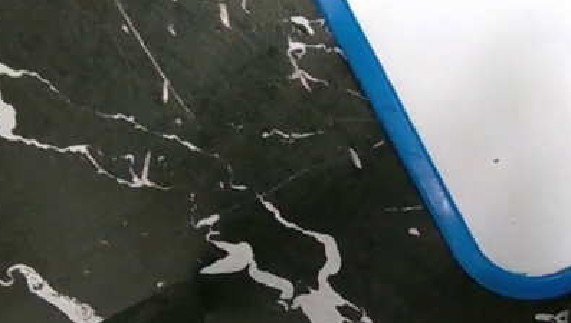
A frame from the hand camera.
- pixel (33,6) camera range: 14.6 cm
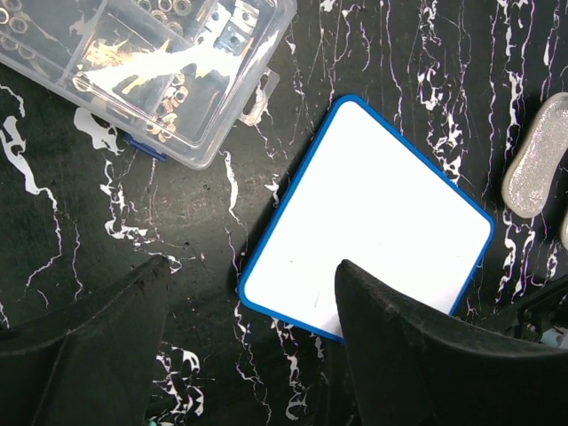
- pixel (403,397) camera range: 8.2 cm
